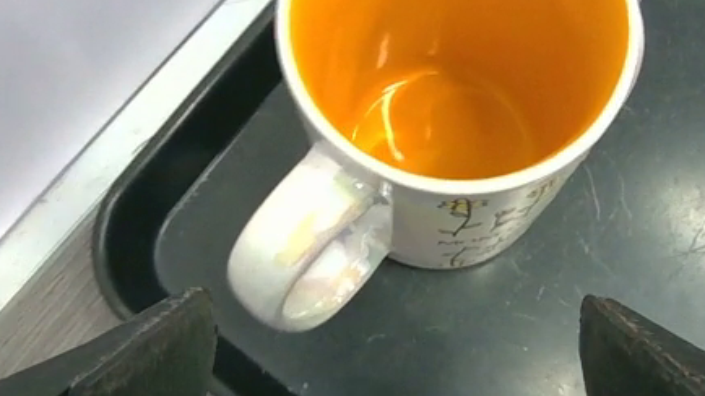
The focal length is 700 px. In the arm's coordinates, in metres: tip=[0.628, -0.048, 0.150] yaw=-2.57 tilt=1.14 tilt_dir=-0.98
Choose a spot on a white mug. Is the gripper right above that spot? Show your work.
White mug: at (457, 21)
Spot straight below the gripper: (413, 357)
Gap right in the picture ≈ 0.018 m
Gap up in the picture ≈ 0.109 m
Picture right, in the arm's axes = (cos(yaw), sin(yaw)) = (cos(-2.57), sin(-2.57)) = (-0.841, -0.541)
Picture up, in the arm's axes = (-sin(yaw), cos(yaw)) = (0.541, -0.841)
Move = gap right · picture right + gap up · picture up = 0.018 · (-0.841, -0.541) + 0.109 · (0.541, -0.841) = (0.044, -0.101) m
Goal = tip + move = (0.628, -0.048) + (0.044, -0.101) = (0.672, -0.149) m
Length of the move = √(0.044² + (-0.101)²) = 0.110 m
Lined up (within 0.02 m)? 0.110 ≥ 0.02, so no
